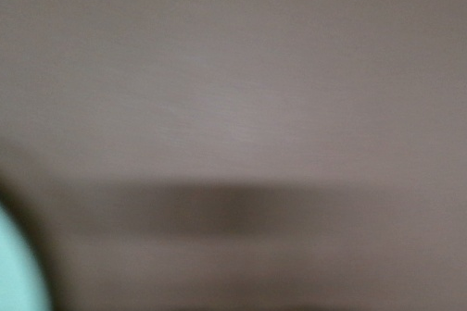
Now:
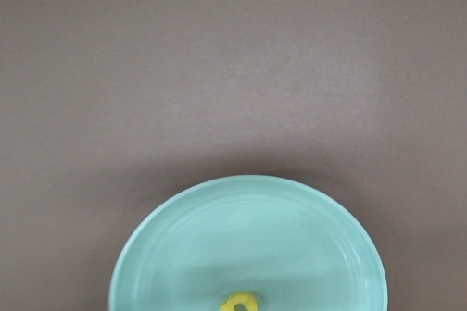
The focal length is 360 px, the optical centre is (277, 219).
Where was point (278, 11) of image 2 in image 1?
out of view
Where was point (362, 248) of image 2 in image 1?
[13, 252]
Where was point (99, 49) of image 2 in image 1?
out of view
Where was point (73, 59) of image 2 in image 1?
out of view
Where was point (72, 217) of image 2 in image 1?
out of view
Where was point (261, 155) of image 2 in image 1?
out of view
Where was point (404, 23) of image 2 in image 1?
out of view
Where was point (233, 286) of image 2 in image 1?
out of view
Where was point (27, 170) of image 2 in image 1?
out of view
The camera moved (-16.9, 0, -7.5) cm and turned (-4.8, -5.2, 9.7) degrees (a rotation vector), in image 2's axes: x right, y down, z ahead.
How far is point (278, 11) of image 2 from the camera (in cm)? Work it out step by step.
Same point in image 1: out of view, so can't triangulate
Estimated depth ≈ 23.8 cm
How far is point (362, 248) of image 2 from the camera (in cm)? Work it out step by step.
Same point in image 1: (13, 252)
Lens distortion: small
Corrected for the turn = (13, 252) rotated by (4.8, 5.2, -9.7) degrees = (68, 259)
Parallax in x = 68 - 362 = -294 px
Pixels from centre = 68 - 277 = -209 px
Depth = (focal length × move right - pixels from centre × move ahead) / parallax = (360 × (-16.9) - (-209) × (-7.5)) / (-294) = (-6084 - 1567.5) / (-294) = -7651.5 / (-294) = 26.0 cm
